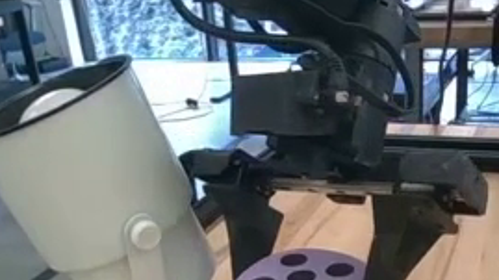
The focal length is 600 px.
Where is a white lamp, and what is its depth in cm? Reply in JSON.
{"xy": [69, 147], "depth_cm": 32.2}
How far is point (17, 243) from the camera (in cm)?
262.5
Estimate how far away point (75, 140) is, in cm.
32.2
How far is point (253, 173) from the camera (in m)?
0.381
